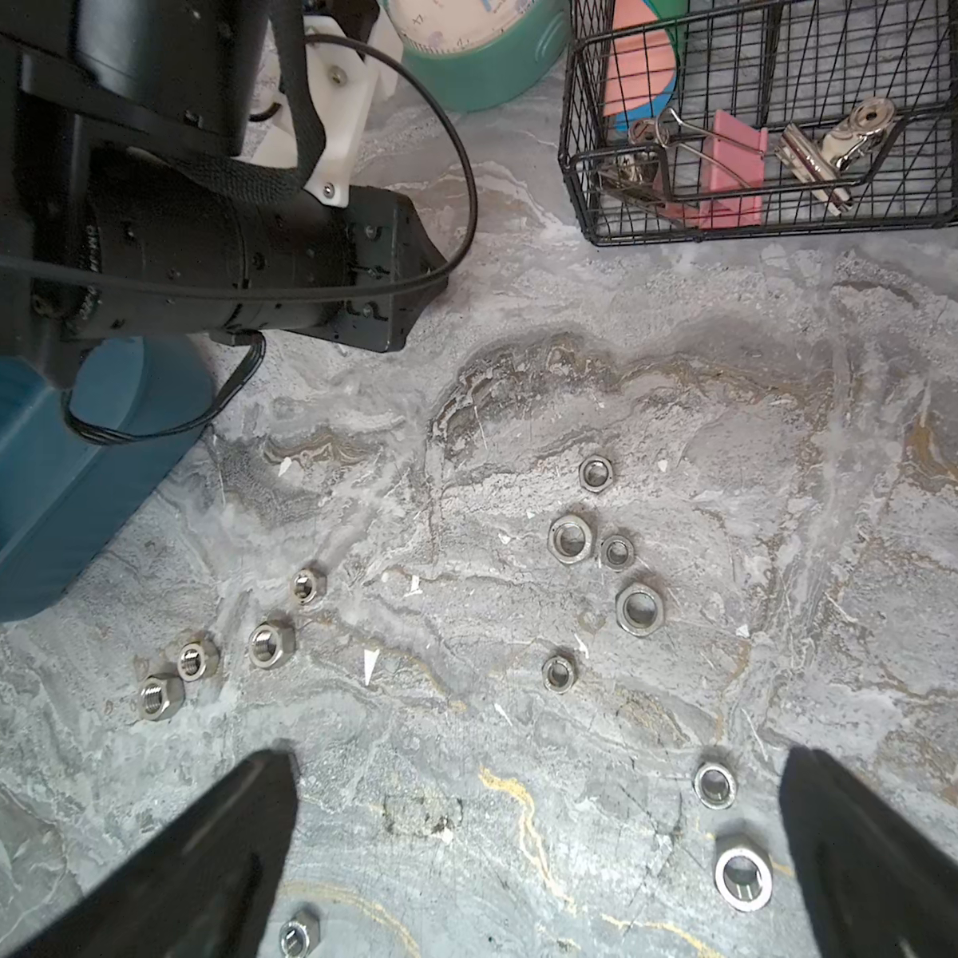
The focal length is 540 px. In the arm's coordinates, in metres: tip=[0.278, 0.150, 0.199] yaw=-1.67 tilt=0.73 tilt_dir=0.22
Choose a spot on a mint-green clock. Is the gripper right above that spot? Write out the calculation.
Mint-green clock: pixel (479, 48)
Where the gripper would land: (645, 662)
Error right in the picture ≈ -0.081 m
Error up in the picture ≈ 0.330 m
Picture right, in the arm's axes = (cos(yaw), sin(yaw)) = (cos(-1.67), sin(-1.67)) = (-0.099, -0.995)
Picture up, in the arm's axes = (-sin(yaw), cos(yaw)) = (0.995, -0.099)
Move = error right × picture right + error up × picture up = -0.081 × (-0.099, -0.995) + 0.330 × (0.995, -0.099) = (0.336, 0.048) m
Target = tip + move = (0.278, 0.150) + (0.336, 0.048) = (0.614, 0.198) m
Length of the move = √(0.336² + 0.048²) = 0.339 m
Lined up (within 0.02 m)? 0.339 ≥ 0.02, so no
